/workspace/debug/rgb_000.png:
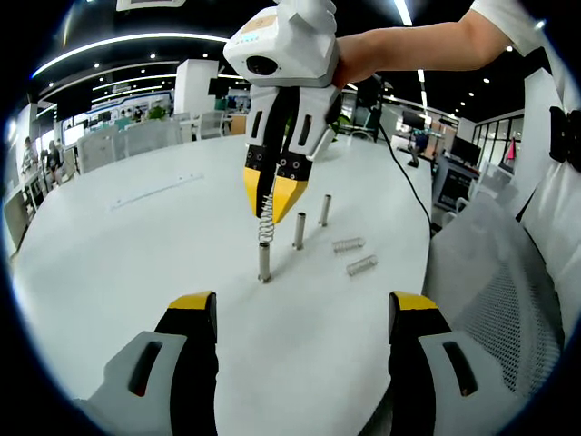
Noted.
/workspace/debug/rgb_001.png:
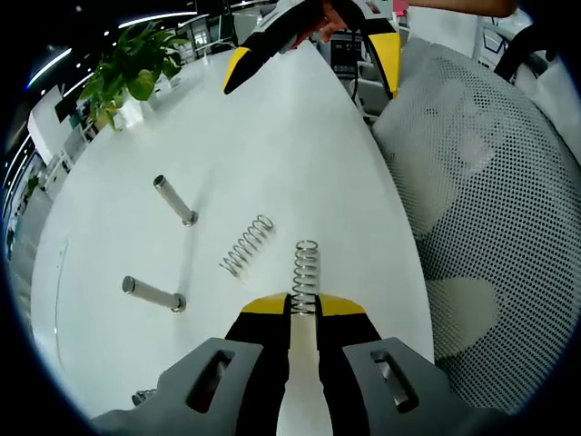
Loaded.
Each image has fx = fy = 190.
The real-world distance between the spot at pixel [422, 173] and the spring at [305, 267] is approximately 151 mm.
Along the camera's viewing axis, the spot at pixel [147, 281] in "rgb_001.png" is 132 mm out.
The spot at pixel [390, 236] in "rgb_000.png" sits 340 mm from the camera.
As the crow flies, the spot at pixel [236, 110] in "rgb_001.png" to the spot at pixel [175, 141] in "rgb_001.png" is 119 mm.
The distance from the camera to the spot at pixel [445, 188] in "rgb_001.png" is 142 mm.
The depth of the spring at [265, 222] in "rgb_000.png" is 185 mm.
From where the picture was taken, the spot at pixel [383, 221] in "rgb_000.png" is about 389 mm away.
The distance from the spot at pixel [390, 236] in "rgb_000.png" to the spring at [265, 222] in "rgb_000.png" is 265 mm.
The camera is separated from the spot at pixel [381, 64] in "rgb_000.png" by 137 mm.
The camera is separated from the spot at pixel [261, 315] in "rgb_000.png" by 183 mm.
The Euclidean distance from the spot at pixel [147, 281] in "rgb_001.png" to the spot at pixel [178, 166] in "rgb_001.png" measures 155 mm.
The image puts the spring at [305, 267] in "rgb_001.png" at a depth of 137 mm.
